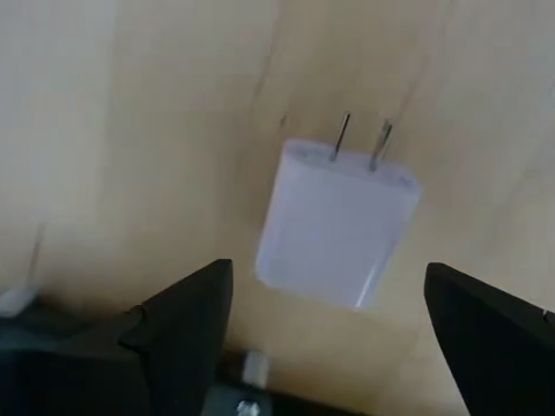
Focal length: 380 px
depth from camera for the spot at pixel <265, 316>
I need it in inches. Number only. 6.2
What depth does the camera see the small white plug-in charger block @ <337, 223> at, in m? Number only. 0.107
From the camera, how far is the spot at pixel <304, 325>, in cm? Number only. 15.9
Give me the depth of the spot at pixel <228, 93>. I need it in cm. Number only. 12.1
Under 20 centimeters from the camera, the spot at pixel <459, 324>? yes
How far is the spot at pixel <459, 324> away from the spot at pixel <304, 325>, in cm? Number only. 8.4
